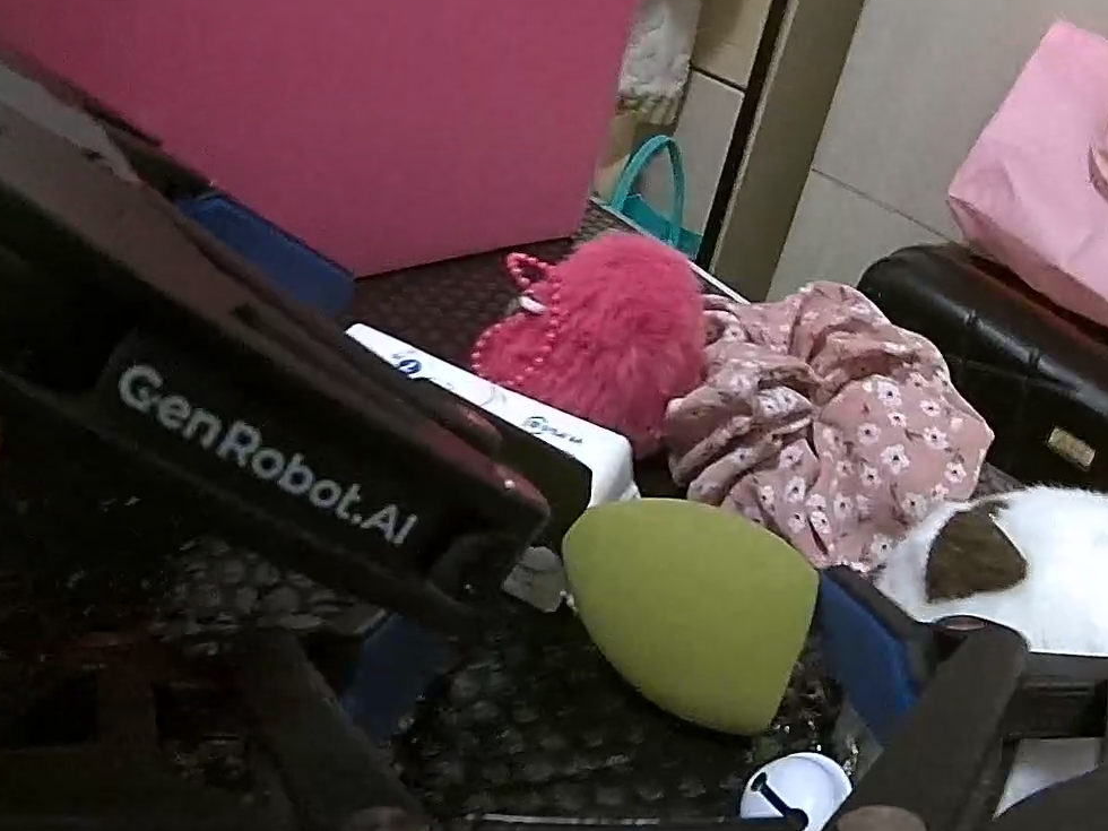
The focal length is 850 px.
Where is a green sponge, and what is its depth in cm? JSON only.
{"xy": [695, 599], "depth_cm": 14.5}
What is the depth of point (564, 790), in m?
0.141
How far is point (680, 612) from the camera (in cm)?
14.4
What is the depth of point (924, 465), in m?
0.196
